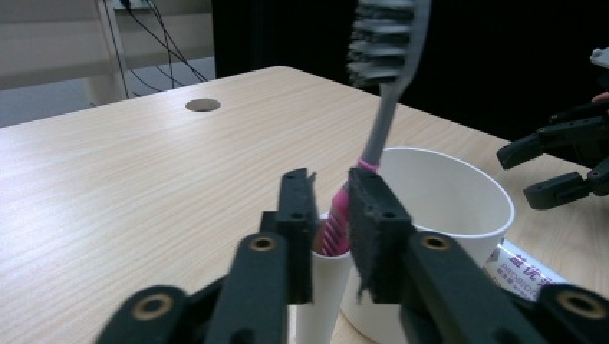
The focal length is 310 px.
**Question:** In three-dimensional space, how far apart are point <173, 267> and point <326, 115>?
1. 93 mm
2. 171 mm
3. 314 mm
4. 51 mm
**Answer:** 3.

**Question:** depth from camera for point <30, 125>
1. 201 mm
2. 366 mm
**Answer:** 2.

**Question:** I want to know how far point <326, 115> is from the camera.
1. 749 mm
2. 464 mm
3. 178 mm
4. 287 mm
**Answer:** 2.

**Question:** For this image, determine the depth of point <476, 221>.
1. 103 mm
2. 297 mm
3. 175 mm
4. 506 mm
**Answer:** 3.

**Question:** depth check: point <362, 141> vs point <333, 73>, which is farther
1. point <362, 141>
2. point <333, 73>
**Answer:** 2.

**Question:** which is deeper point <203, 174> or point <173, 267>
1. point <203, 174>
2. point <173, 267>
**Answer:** 1.

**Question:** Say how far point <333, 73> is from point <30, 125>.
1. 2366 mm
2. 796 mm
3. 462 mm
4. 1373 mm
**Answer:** 2.

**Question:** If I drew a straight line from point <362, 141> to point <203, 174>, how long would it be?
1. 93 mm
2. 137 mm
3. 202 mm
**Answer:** 3.

